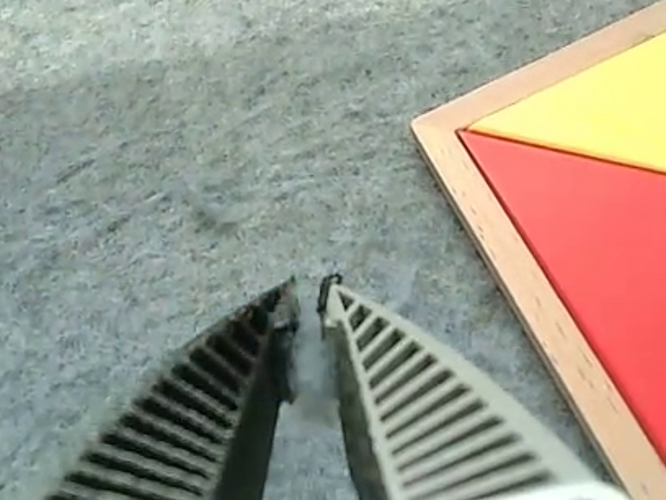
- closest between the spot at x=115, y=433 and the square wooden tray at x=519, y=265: the spot at x=115, y=433
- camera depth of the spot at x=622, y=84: 19 cm
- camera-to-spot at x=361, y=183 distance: 20 cm
